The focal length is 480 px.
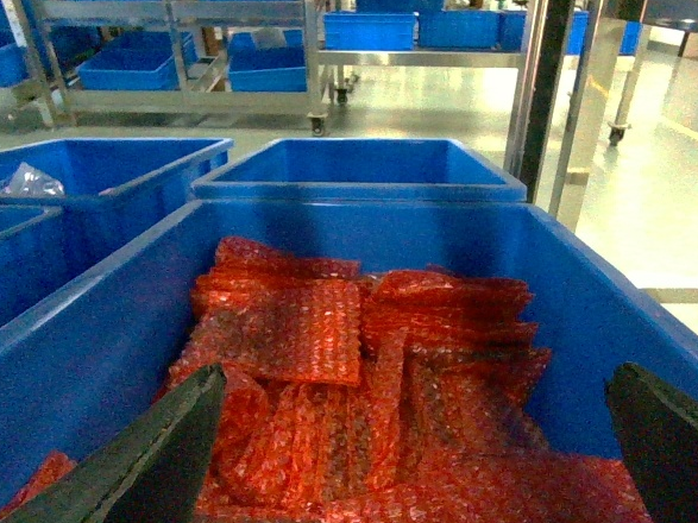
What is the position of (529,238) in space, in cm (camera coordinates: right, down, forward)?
(17.3, -2.2, 45.0)

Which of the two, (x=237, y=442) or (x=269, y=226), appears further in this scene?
(x=269, y=226)

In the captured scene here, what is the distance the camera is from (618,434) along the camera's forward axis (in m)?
0.094

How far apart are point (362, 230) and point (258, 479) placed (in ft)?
0.952

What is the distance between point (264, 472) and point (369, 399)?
8.8cm

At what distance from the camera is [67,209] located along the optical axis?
0.501m

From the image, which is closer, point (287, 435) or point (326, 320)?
point (287, 435)

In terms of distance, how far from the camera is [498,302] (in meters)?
0.407

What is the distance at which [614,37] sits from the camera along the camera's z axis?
64.1cm

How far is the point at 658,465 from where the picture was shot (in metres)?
0.082

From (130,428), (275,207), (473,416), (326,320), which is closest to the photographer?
(130,428)

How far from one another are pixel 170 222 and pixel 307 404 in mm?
210

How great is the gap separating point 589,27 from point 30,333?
731 mm

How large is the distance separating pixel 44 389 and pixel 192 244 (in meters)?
0.210

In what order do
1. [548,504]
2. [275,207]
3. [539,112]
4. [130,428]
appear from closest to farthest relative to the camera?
[130,428], [548,504], [275,207], [539,112]

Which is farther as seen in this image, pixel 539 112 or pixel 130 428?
pixel 539 112

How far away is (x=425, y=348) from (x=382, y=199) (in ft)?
0.584

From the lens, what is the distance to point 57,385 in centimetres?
26.2

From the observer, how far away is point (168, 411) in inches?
3.20

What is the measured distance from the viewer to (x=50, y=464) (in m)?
0.249

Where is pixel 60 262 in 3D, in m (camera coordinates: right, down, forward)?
(-0.284, 0.001, 0.482)

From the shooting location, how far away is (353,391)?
332mm

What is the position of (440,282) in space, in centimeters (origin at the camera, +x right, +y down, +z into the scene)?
(7.9, 1.8, 41.1)
